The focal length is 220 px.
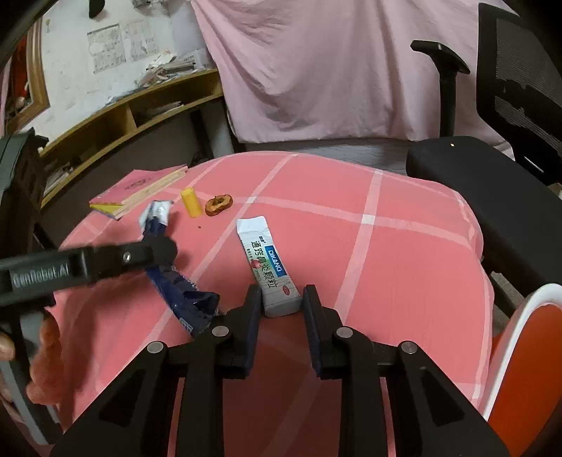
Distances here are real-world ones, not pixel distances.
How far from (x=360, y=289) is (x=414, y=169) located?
282 mm

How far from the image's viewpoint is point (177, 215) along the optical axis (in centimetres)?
21.5

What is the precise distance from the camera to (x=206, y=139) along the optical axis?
122.7cm

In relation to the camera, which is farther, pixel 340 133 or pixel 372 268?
pixel 340 133

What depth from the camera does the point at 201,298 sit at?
114 millimetres

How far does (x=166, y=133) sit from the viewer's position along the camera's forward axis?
1023 millimetres

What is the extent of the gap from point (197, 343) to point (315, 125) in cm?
97.1

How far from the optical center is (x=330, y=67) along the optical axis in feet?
2.105

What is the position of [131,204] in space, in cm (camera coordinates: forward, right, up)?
(25.4, -21.0, 4.4)

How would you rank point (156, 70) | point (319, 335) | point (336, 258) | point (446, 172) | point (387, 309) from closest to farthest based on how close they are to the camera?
point (319, 335), point (387, 309), point (336, 258), point (446, 172), point (156, 70)

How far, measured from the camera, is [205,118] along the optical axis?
1.126 metres

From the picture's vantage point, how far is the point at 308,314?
0.092m

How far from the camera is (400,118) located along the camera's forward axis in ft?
2.026

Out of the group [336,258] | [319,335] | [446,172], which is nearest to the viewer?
[319,335]

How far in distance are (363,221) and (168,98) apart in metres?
1.060

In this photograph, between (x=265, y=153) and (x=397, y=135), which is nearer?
(x=265, y=153)

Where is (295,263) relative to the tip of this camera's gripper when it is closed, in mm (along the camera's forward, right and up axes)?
(9, 10, 18)

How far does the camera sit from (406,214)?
0.146 metres

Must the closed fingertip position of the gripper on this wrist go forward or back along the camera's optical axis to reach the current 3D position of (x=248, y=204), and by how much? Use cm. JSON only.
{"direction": "forward", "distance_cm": 6.8}

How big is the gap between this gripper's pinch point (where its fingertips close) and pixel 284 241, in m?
0.040

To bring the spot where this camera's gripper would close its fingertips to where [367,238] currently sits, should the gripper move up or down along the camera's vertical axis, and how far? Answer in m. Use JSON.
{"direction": "up", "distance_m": 0.034}

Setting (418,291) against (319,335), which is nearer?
(319,335)

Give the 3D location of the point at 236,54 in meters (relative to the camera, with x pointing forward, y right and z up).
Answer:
(0.714, -0.192, 0.822)

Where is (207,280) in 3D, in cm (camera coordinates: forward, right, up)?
(14.3, -5.0, -3.2)

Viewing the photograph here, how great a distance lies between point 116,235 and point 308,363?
0.853 ft

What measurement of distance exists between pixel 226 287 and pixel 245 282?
1.3 centimetres

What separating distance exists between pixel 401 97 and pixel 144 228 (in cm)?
83.2
